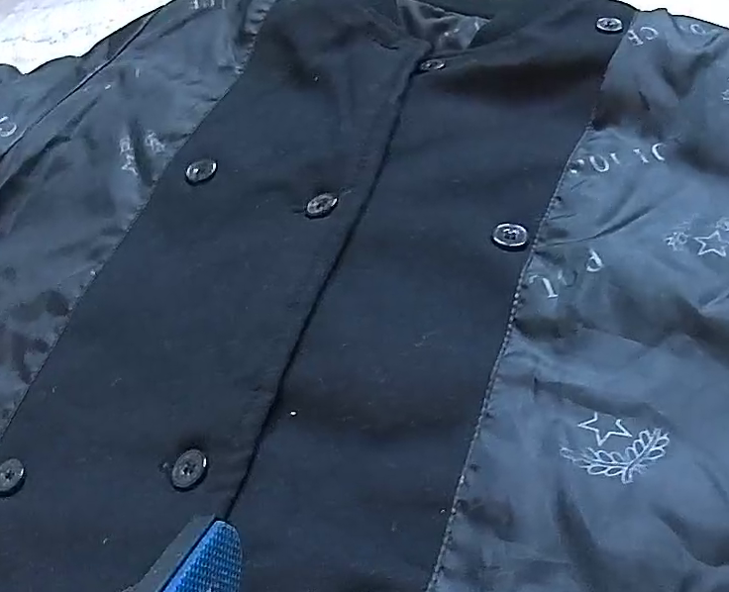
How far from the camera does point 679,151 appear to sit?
23.9 cm

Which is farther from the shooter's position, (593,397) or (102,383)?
(102,383)

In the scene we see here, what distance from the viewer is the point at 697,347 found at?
17.6cm

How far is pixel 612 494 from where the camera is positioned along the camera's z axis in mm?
152

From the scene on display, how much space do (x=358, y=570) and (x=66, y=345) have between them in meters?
0.150

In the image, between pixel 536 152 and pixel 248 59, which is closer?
pixel 536 152

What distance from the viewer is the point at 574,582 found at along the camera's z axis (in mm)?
139

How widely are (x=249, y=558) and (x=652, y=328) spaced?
14.7 centimetres

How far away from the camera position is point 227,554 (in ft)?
0.346

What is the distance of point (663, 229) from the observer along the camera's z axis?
0.212 m

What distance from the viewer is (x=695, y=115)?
0.241 metres

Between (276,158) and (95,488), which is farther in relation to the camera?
(276,158)

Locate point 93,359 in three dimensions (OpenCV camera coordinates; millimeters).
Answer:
(-107, 22, 222)

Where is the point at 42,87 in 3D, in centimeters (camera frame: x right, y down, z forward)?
(-20.3, -12.8, 32.3)

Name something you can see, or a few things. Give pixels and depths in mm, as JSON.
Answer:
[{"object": "jacket", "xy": [502, 427], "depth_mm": 178}]

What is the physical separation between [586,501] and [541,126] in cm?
18.5

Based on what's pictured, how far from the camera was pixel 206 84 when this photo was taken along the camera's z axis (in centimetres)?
32.6

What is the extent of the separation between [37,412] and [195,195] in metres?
0.118
